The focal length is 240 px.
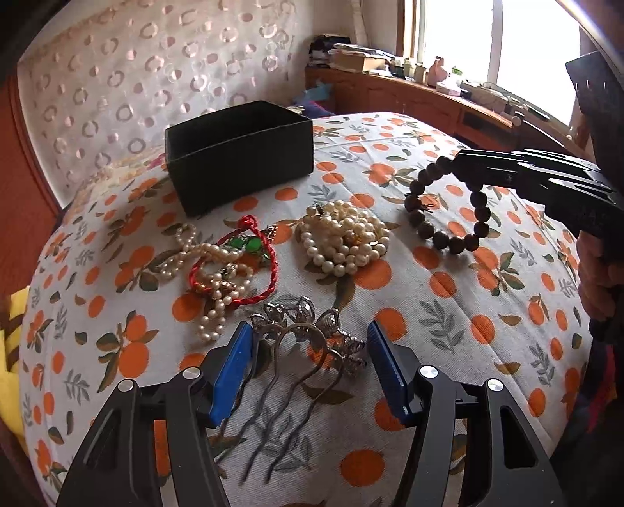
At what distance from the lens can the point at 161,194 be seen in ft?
0.720

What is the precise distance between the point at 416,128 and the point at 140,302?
1.470 ft

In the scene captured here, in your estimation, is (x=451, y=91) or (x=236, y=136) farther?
(x=451, y=91)

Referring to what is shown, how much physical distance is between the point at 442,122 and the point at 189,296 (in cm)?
145.1

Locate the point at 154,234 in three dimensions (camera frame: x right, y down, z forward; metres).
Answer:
(-0.141, -0.028, 0.180)

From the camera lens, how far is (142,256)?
0.164 meters

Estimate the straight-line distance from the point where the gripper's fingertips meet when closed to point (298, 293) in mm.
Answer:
23

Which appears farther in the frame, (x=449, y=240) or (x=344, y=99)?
(x=344, y=99)

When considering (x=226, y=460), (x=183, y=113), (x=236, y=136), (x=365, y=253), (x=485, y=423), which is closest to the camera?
(x=485, y=423)

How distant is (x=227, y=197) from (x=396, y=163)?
0.615 feet

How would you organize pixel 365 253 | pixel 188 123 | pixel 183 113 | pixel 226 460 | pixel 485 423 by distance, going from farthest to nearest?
1. pixel 183 113
2. pixel 188 123
3. pixel 365 253
4. pixel 226 460
5. pixel 485 423

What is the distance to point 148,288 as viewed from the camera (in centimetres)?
14.5

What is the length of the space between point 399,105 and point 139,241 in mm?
1591

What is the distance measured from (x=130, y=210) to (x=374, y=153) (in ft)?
0.956

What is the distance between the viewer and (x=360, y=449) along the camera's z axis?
0.288 feet

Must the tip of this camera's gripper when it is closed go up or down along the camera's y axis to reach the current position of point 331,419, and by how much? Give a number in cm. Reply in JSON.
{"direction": "down", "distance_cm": 3.9}

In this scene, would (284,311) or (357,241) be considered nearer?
(284,311)

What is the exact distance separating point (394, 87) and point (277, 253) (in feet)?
5.194

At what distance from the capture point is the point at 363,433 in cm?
9.3

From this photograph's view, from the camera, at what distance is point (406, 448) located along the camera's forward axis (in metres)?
0.085

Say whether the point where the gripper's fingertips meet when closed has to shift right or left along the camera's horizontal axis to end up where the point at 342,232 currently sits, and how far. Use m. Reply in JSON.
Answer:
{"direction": "right", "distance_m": 0.020}

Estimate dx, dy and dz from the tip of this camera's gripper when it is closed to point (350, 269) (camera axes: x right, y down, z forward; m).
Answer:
(0.024, -0.032, 0.016)

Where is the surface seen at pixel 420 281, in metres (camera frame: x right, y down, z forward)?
(0.071, 0.011, 0.147)

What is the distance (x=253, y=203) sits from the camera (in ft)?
0.651

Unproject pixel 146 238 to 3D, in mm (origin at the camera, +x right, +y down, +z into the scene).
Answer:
(-148, -24, 176)

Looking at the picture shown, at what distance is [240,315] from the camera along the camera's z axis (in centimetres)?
13.4

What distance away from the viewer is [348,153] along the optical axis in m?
0.259
